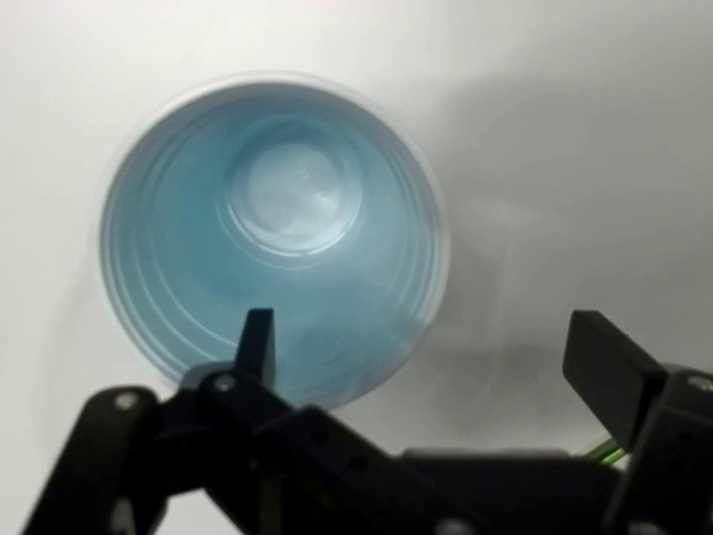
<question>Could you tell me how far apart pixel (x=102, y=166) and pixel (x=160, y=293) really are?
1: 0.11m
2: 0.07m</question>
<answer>1: 0.11m</answer>
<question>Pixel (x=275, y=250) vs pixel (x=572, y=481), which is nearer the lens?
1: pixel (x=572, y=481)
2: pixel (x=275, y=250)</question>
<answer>1: pixel (x=572, y=481)</answer>
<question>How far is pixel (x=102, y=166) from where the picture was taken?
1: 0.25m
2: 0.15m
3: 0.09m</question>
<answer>1: 0.25m</answer>
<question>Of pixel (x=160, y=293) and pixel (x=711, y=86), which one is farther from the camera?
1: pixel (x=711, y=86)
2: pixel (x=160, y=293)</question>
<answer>1: pixel (x=711, y=86)</answer>
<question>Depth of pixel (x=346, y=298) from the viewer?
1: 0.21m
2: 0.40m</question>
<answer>1: 0.21m</answer>
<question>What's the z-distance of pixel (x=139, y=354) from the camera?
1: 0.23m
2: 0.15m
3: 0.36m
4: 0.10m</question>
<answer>2: 0.15m</answer>
